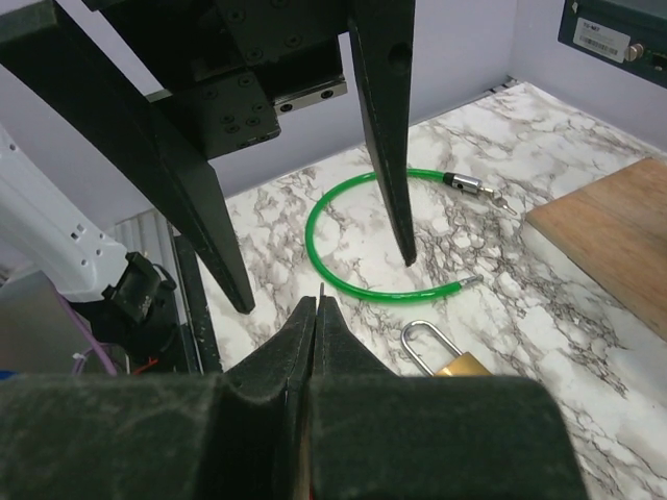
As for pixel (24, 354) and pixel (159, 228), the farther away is pixel (159, 228).
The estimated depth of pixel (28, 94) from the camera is 21.7 inches.
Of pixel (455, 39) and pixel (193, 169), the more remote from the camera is pixel (455, 39).
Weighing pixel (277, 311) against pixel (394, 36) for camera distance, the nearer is pixel (394, 36).
